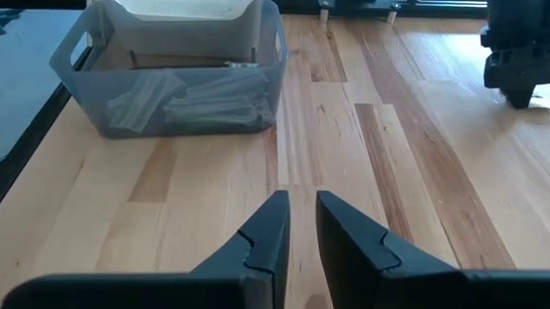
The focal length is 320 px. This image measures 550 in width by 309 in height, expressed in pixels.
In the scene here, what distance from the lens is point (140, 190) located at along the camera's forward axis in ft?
0.894

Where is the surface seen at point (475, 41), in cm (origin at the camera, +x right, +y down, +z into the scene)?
(29.2, -16.5, 46.1)

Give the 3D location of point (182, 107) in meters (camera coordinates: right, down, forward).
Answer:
(-0.084, -0.043, 0.292)

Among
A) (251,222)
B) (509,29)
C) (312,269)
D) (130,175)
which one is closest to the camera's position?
(251,222)

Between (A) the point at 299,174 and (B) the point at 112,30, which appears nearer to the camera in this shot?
(A) the point at 299,174

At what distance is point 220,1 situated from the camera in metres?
0.460

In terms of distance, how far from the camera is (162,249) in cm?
23.8

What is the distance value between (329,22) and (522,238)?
0.371 m

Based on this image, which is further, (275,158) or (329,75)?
(329,75)

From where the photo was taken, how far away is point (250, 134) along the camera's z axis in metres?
0.321

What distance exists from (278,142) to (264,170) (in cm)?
3.8

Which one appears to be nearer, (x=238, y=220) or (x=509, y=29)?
(x=238, y=220)

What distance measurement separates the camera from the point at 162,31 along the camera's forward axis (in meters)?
0.366

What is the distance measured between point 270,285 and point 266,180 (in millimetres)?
230

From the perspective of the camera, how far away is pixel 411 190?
28.1 centimetres

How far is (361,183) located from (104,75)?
234mm

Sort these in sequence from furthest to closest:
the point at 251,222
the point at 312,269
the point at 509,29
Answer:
the point at 509,29 > the point at 312,269 > the point at 251,222

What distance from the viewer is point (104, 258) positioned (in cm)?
23.2

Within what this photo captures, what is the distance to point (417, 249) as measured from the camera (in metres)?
0.067

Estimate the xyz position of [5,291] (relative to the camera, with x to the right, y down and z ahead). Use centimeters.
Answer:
(-18.0, 9.2, 21.5)

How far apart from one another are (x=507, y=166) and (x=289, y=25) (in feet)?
1.088

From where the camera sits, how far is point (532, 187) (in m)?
0.287

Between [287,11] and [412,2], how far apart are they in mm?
196
